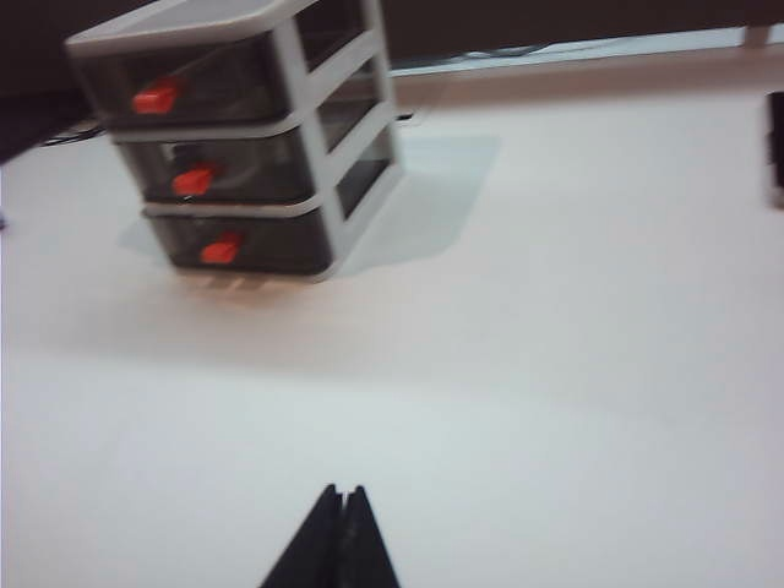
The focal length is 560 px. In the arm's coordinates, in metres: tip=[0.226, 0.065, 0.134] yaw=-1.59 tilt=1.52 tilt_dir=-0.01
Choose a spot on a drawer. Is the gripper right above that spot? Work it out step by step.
Drawer: at (246, 147)
Where the gripper would land: below the image
Error right in the image ~ -0.083 m
Error up in the image ~ 0.241 m
Image right, in the arm's axes = (cos(yaw), sin(yaw)) = (cos(-1.59), sin(-1.59)) = (-0.019, -1.000)
Image up, in the arm's axes = (-sin(yaw), cos(yaw)) = (1.000, -0.019)
Move = error right * image right + error up * image up = -0.083 * (-0.019, -1.000) + 0.241 * (1.000, -0.019) = (0.243, 0.078) m
New position = tip + move = (0.226, 0.065) + (0.243, 0.078) = (0.469, 0.143) m
Distance to move = sqrt(0.243**2 + 0.078**2) = 0.255 m
Lined up (within 0.02 m)? 0.255 >= 0.02, so no
